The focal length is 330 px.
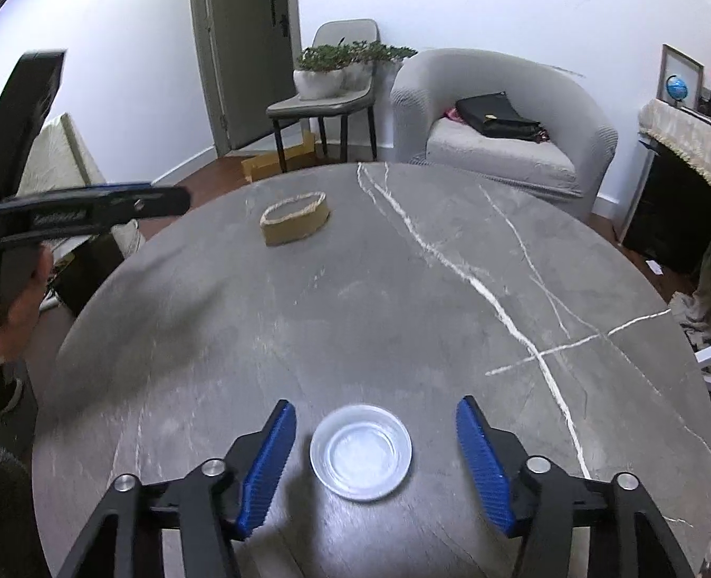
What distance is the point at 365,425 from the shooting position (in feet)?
0.42

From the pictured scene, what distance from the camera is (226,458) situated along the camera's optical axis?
0.254 feet

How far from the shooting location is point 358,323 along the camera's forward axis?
178 millimetres

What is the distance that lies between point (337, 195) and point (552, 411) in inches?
9.79

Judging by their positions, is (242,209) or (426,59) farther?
(426,59)

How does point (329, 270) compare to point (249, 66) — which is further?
point (249, 66)

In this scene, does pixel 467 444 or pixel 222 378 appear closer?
pixel 467 444

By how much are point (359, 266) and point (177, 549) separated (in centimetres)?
19.5

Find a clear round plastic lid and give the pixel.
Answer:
(361, 451)

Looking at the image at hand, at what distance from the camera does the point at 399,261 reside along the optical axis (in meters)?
0.22

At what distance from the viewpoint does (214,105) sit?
76.37 inches

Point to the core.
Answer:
(296,217)

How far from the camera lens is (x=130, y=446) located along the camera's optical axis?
12.6cm

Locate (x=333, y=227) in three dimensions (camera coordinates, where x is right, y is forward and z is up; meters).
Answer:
(-0.017, 0.253, 0.049)

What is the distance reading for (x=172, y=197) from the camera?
16.2 cm

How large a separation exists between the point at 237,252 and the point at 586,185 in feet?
3.28

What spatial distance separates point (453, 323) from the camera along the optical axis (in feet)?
0.56

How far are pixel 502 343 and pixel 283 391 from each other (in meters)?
0.12

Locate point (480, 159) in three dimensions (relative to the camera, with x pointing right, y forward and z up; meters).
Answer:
(0.362, 0.859, 0.392)
